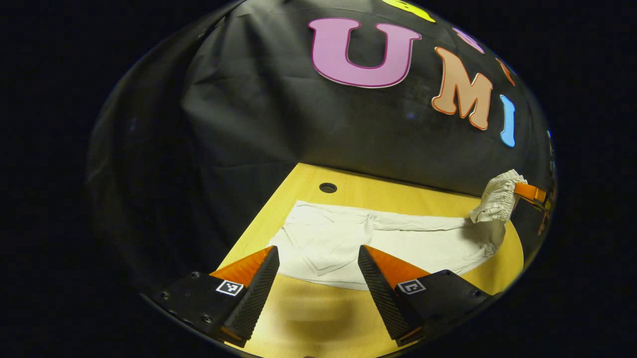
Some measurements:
[INFO] sensor-to-point (227,277) distance (cm): 8
[INFO] point (221,272) range from camera (cm): 8
